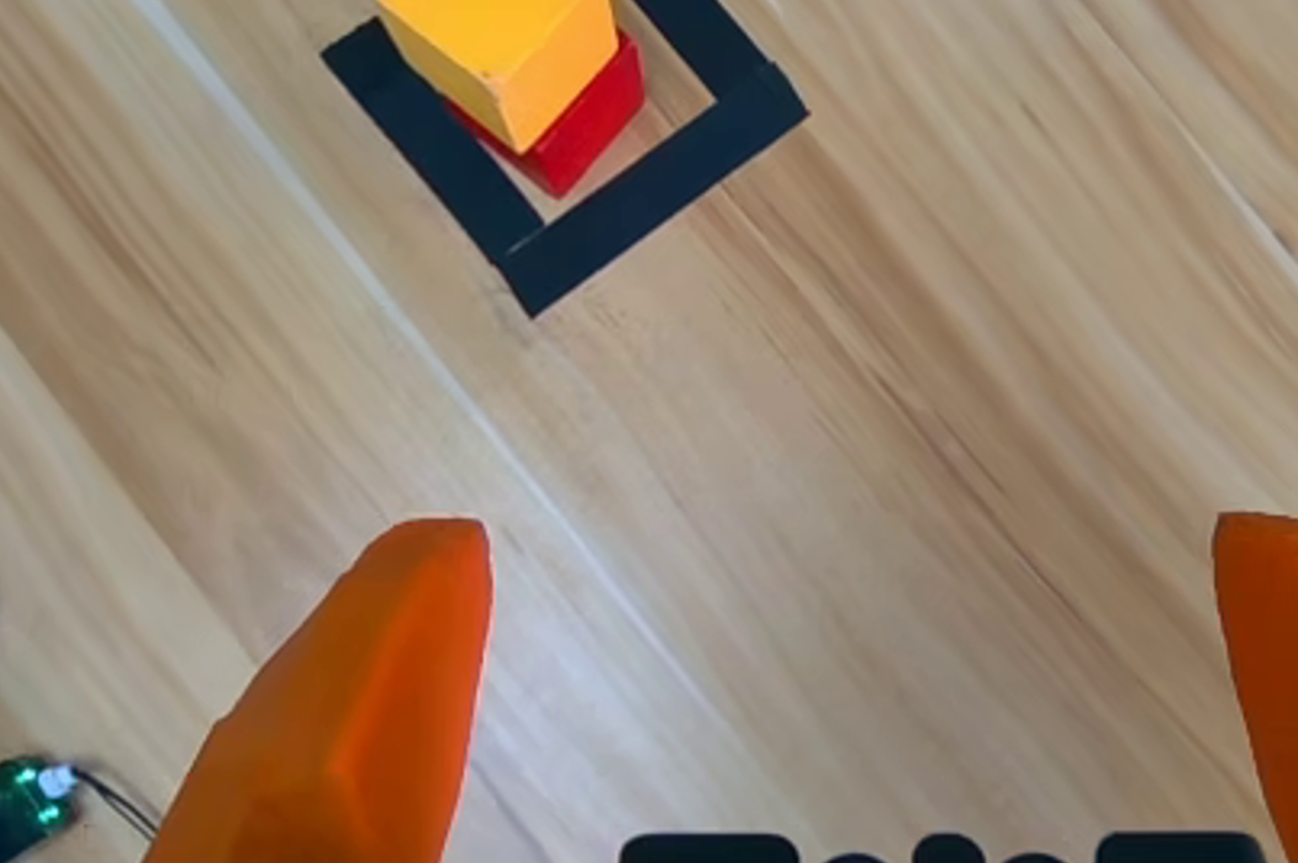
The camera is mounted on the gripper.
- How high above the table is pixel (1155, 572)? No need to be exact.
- approximately 0 centimeters
